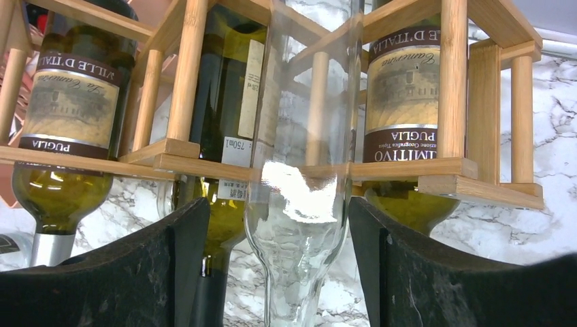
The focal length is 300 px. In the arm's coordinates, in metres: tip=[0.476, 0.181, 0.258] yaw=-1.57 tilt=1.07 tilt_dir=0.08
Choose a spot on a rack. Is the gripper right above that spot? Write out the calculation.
Rack: pixel (457, 176)
Going straight down, the gripper lands at: (281, 203)
Offset right in the image ≈ 0.085 m
Offset up in the image ≈ 0.011 m
Image right, in the arm's axes = (cos(yaw), sin(yaw)) = (cos(-1.57), sin(-1.57)) = (0.001, -1.000)
Image up, in the arm's axes = (-sin(yaw), cos(yaw)) = (1.000, 0.001)
Move = offset right * image right + offset up * image up = 0.085 * (0.001, -1.000) + 0.011 * (1.000, 0.001) = (0.011, -0.085) m
Target = tip + move = (0.476, 0.181) + (0.011, -0.085) = (0.487, 0.096) m
Length of the move = sqrt(0.011^2 + (-0.085)^2) = 0.086 m
Lined up (within 0.02 m)? 0.086 >= 0.02, so no
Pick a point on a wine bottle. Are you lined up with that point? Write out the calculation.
Wine bottle: pixel (73, 124)
Going straight down, the gripper lands at: (281, 203)
Offset right in the image ≈ -0.187 m
Offset up in the image ≈ 0.072 m
Image right, in the arm's axes = (cos(yaw), sin(yaw)) = (cos(-1.57), sin(-1.57)) = (0.001, -1.000)
Image up, in the arm's axes = (-sin(yaw), cos(yaw)) = (1.000, 0.001)
Move = offset right * image right + offset up * image up = -0.187 * (0.001, -1.000) + 0.072 * (1.000, 0.001) = (0.072, 0.187) m
Target = tip + move = (0.476, 0.181) + (0.072, 0.187) = (0.548, 0.368) m
Length of the move = sqrt(0.072^2 + 0.187^2) = 0.200 m
Lined up (within 0.02 m)? 0.200 >= 0.02, so no
